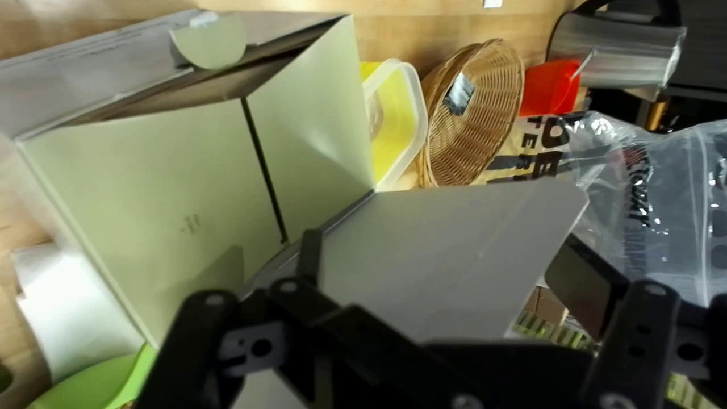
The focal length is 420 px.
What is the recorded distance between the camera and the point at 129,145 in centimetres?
14.8

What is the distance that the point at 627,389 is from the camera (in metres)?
0.07

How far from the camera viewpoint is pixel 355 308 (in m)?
0.10

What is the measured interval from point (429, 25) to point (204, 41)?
1.395 ft

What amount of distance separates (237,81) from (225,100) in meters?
0.01

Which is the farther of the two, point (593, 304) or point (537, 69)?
point (537, 69)

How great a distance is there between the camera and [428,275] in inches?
6.42

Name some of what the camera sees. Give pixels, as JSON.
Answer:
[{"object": "raised lid", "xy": [472, 226]}]

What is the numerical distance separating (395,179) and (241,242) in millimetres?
272

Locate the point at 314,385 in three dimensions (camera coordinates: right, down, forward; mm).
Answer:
(-12, 44, 101)

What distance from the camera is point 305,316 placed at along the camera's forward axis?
101 millimetres

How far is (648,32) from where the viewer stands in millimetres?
813

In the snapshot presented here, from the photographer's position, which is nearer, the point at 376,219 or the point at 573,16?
the point at 376,219

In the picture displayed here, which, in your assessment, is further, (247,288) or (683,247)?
(683,247)

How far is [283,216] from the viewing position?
0.700 ft

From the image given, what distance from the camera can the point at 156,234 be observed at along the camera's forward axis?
16.4cm

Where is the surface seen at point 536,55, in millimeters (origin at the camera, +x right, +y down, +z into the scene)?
(354, -306, 856)

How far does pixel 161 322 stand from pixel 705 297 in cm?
57.3
